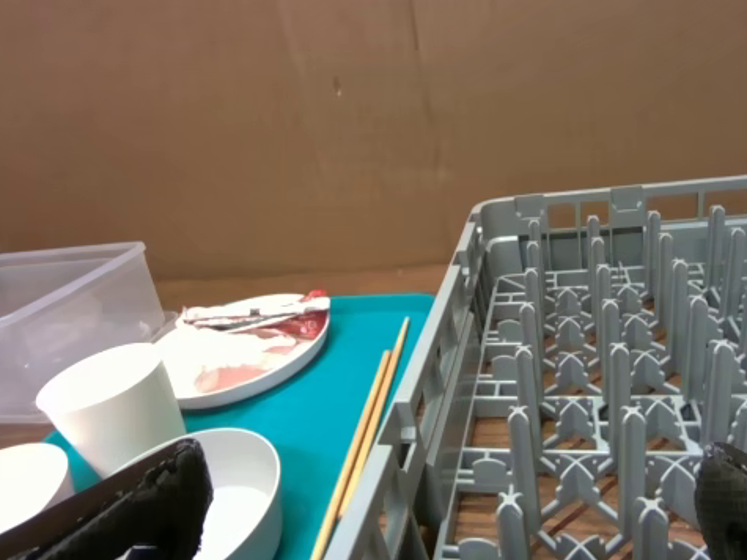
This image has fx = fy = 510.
Would rotating the camera to the right push the bowl located at x=11, y=482 further from the centre of view?
Yes.
Pushed sideways the long way to the frame's border, which border does the cup hit, right or left?
Right.
